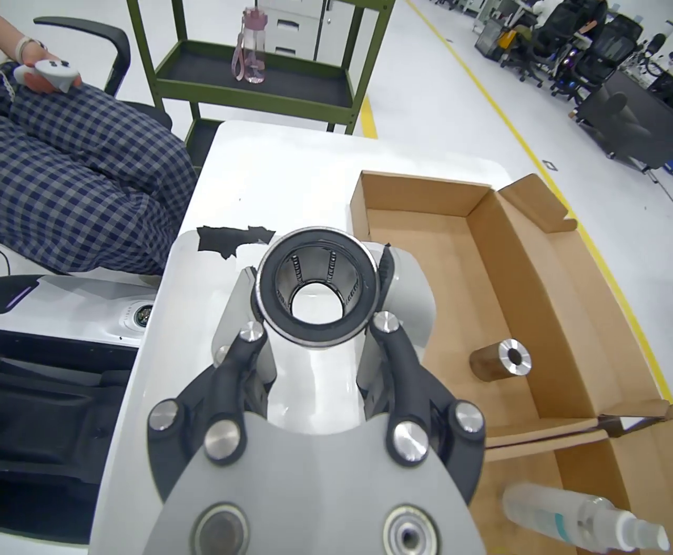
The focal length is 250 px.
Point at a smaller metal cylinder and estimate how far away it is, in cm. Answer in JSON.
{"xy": [506, 359], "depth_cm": 25.6}
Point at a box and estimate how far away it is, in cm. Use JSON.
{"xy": [506, 263], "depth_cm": 34.5}
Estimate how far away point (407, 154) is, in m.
0.491
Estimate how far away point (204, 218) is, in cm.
34.9
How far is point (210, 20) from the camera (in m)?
2.111
